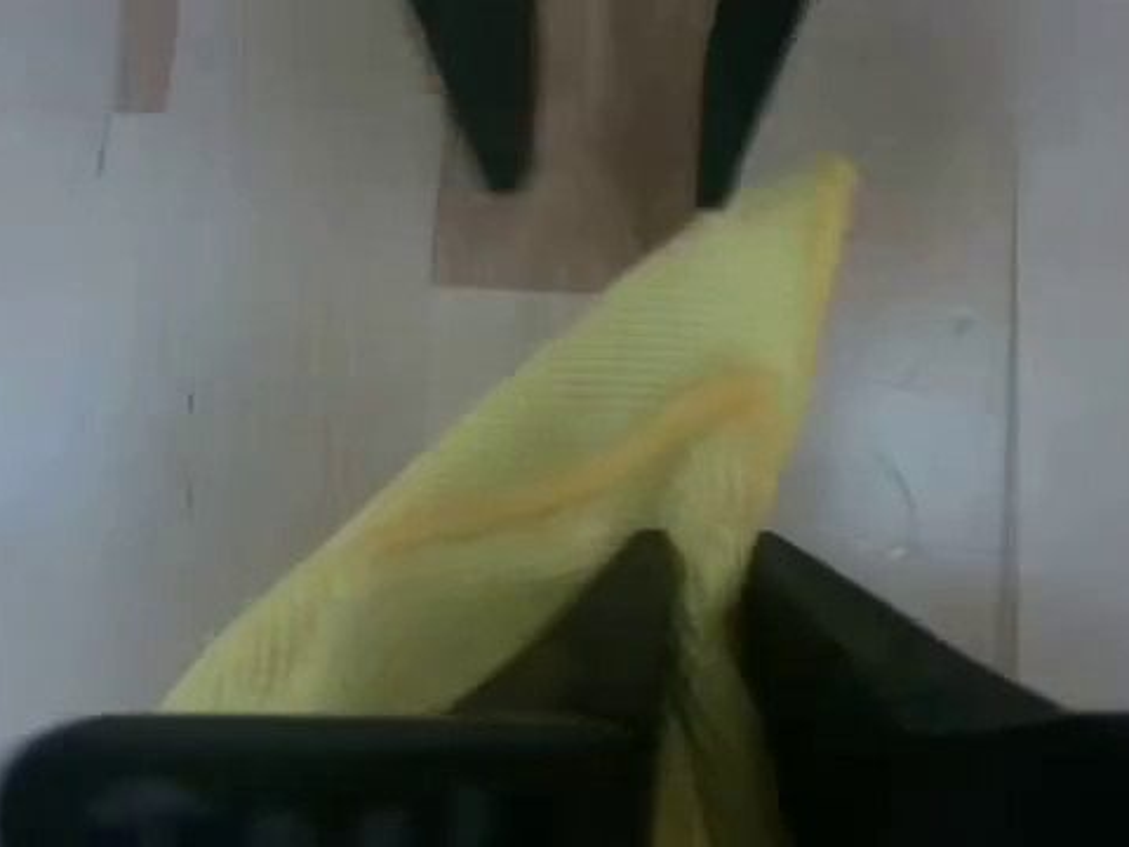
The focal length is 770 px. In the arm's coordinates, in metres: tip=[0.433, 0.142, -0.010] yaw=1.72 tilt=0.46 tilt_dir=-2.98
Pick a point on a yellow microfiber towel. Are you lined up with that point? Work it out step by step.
Yellow microfiber towel: pixel (631, 438)
Where the gripper would land: (705, 556)
Gap right in the picture ≈ -0.011 m
Gap up in the picture ≈ 0.017 m
Picture right, in the arm's axes = (cos(yaw), sin(yaw)) = (cos(1.72), sin(1.72)) = (-0.149, 0.989)
Picture up, in the arm's axes = (-sin(yaw), cos(yaw)) = (-0.989, -0.149)
Move = gap right × picture right + gap up × picture up = -0.011 × (-0.149, 0.989) + 0.017 × (-0.989, -0.149) = (-0.015, -0.013) m
New position = tip + move = (0.433, 0.142) + (-0.015, -0.013) = (0.418, 0.129) m
Length of the move = √((-0.015)² + (-0.013)²) = 0.01985 m
Lined up (within 0.02 m)? 0.01985 < 0.02, so yes
